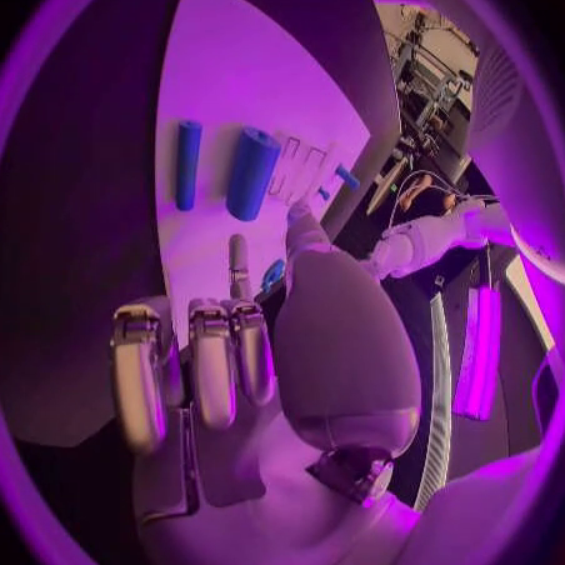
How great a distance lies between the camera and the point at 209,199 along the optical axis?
0.439 ft

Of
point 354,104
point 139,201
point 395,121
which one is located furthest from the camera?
point 395,121

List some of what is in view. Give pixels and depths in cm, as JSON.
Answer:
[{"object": "thin blue bar", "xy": [189, 164], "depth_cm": 8.3}]

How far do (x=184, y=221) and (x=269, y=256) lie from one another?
8.20 inches

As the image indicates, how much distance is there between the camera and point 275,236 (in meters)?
0.29

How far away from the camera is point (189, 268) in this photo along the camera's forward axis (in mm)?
168

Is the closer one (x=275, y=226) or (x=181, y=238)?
(x=181, y=238)

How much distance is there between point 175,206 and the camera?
110 millimetres

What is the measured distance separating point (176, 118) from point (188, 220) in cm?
7.2

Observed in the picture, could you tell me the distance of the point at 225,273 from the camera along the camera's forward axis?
0.773ft

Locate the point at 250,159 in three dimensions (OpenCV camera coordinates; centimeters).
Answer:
(-2.3, -7.3, 11.1)

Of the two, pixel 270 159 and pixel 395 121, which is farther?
pixel 395 121

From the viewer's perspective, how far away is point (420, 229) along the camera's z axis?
0.37 metres

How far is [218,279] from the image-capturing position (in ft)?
0.76

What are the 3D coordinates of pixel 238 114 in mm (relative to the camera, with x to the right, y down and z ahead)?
(-32, -101, 99)

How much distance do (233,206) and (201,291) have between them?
12.2 cm

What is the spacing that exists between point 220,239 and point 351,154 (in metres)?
0.29

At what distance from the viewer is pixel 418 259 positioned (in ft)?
1.22
